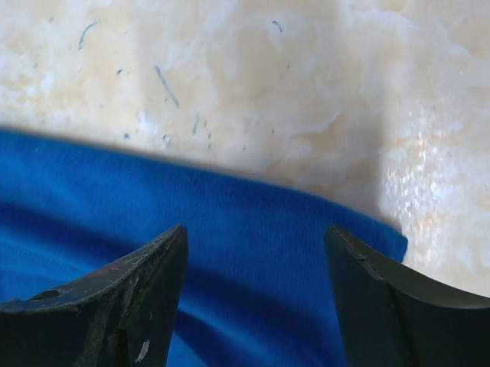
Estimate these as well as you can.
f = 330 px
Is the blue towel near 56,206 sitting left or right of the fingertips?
The answer is left.
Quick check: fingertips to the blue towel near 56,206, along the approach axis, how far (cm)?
I'd say 4.3 centimetres.
